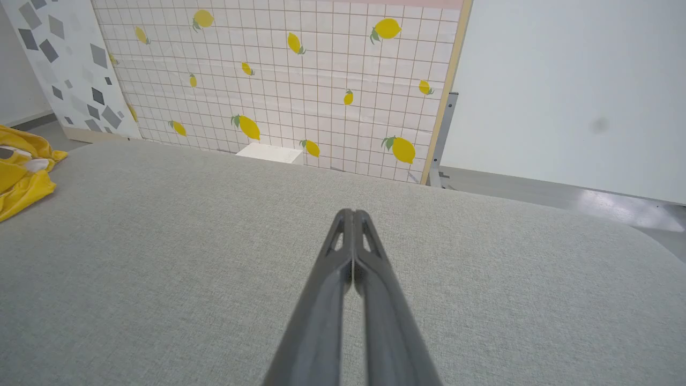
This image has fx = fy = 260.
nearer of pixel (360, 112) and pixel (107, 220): pixel (107, 220)
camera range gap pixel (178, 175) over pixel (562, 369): 8.2 inches
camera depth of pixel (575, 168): 38.6 inches
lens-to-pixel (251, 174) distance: 17.0 inches
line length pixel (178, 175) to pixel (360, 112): 24.3 inches
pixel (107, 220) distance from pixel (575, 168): 53.2 inches
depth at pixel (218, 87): 37.7 inches
